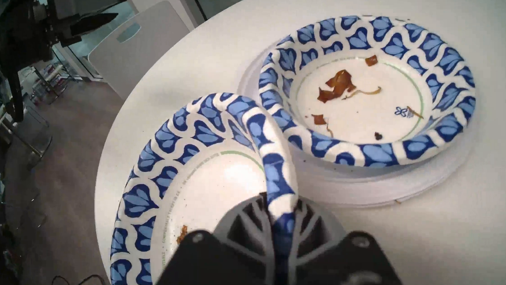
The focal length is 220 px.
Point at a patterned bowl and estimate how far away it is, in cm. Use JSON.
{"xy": [414, 102], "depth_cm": 19.6}
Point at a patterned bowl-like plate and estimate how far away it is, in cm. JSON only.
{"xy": [221, 152], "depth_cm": 20.7}
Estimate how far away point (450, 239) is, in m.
0.135
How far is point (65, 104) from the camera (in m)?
2.959
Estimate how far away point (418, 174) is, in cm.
14.8
